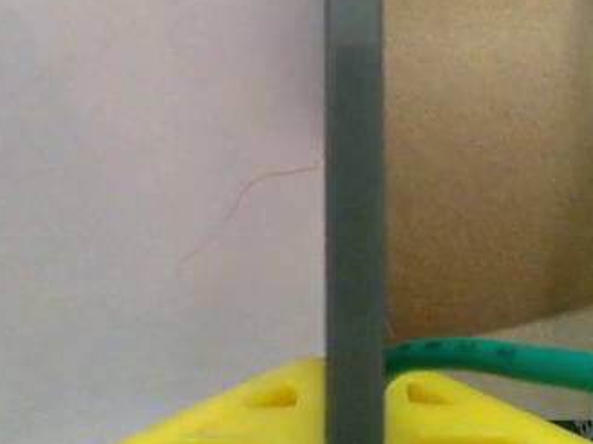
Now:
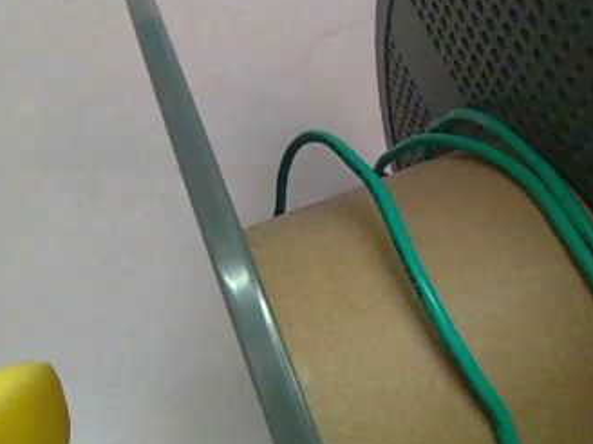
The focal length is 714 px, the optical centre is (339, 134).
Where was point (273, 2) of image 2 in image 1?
[143, 243]
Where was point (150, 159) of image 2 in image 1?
[71, 393]
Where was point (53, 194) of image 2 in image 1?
out of view
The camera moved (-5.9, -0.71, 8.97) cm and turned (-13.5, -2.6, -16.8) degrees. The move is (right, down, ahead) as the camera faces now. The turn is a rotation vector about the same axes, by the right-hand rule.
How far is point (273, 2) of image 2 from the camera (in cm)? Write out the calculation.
In image 1: (143, 243)
Lens distortion: small
Without the rotation = (143, 243) rotated by (13.5, 2.6, 16.8) degrees = (179, 20)
Disparity in x = 179 - 273 = -94 px
Pixels from centre = 179 - 339 = -160 px
Depth = (focal length * move right - pixels from centre * move ahead) / disparity = (714 * (-5.9) - (-160) * 8.97) / (-94) = (-4212.6 - (-1435.2)) / (-94) = -2777.4 / (-94) = 29.5 cm
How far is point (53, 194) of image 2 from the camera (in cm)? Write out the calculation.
In image 1: out of view, so can't triangulate
Depth by eye: about 25.5 cm
